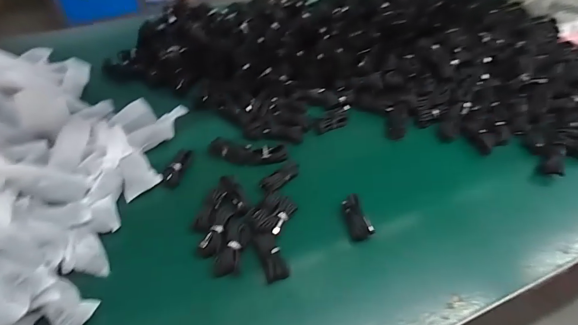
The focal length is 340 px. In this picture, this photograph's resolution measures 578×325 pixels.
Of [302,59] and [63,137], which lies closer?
[63,137]

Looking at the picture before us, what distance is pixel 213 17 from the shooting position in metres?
0.860

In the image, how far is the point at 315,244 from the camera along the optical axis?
783 millimetres

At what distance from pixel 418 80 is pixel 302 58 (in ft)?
0.839

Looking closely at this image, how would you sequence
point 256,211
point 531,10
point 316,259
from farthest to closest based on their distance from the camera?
1. point 531,10
2. point 316,259
3. point 256,211

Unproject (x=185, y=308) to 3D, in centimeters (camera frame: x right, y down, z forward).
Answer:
(-19.8, 28.1, 64.6)

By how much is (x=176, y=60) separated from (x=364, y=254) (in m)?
0.608

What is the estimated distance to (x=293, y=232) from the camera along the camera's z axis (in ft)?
2.564

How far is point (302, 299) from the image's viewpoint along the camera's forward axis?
2.486 feet

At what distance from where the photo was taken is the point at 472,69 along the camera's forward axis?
29.60 inches

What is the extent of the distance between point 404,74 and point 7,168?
731 mm

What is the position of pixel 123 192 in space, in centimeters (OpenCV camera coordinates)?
(-27.9, 5.1, 57.0)

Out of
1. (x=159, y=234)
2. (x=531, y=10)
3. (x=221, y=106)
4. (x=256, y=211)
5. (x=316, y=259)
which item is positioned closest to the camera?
(x=256, y=211)

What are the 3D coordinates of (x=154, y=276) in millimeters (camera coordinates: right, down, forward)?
(-240, 203, 600)

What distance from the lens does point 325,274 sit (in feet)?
2.540

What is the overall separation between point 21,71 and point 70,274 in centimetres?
41.5

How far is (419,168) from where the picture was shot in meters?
0.722

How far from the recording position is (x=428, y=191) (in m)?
0.718

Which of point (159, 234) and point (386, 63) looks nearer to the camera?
point (159, 234)

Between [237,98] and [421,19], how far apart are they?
1.460ft

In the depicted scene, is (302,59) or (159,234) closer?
(159,234)

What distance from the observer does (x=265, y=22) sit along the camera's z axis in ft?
2.554

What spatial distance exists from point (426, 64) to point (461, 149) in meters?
0.199
